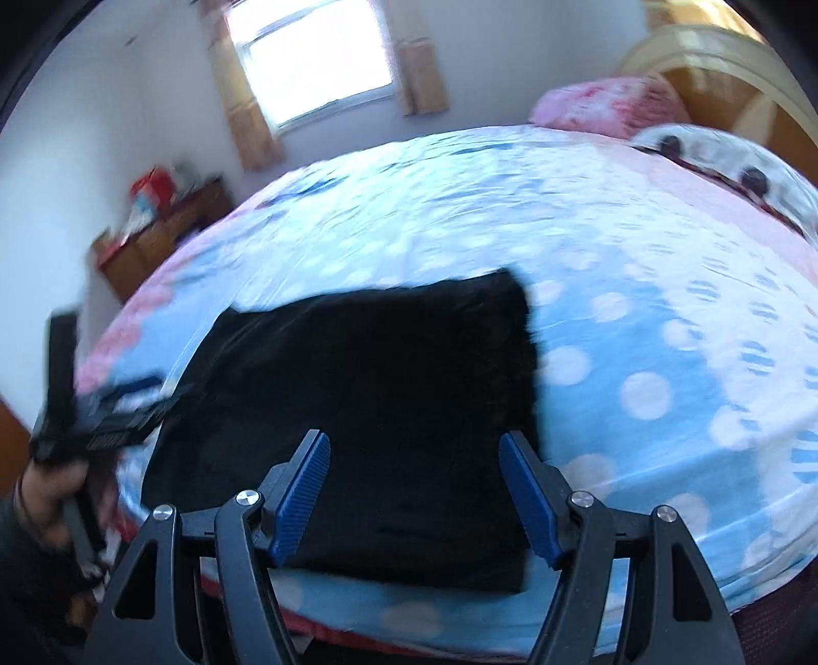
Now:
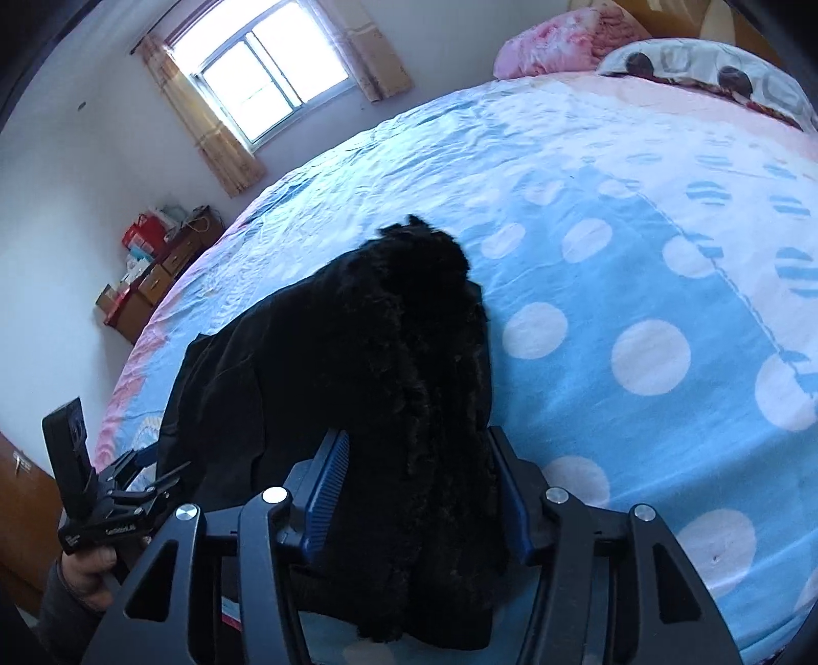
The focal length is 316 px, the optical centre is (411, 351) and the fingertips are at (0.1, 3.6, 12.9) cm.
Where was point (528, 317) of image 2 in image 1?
[562, 355]
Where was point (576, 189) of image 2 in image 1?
[606, 265]
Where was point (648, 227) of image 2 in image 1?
[656, 308]
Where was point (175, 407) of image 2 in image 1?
[205, 365]
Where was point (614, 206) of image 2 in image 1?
[634, 287]
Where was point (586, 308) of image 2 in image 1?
[605, 356]
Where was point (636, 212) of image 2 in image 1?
[649, 294]
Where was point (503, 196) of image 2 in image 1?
[544, 253]
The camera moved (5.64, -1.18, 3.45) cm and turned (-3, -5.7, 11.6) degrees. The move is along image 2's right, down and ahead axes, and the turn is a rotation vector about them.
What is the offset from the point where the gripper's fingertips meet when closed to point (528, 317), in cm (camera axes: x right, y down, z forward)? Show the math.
Same point in image 1: (562, 355)
Lens distortion: too large to triangulate
Estimated depth ≈ 13.6 cm
Right of the camera ≈ 5.3 cm
Down from the camera ≈ -1.6 cm
From the fingertips = (right, down, depth) − fingertips = (5.3, -1.6, 13.6) − (0.1, 3.6, 12.9) = (5.2, -5.2, 0.7) cm
Would the fingertips close on that exact spot? no
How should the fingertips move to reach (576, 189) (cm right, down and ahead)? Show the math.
Same point in image 1: (606, 265)
Lens distortion: too large to triangulate
Estimated depth ≈ 16.6 cm
Right of the camera ≈ 10.8 cm
Down from the camera ≈ -10.6 cm
From the fingertips = (right, down, depth) − fingertips = (10.8, -10.6, 16.6) − (0.1, 3.6, 12.9) = (10.7, -14.2, 3.7) cm
Would the fingertips close on that exact spot? no
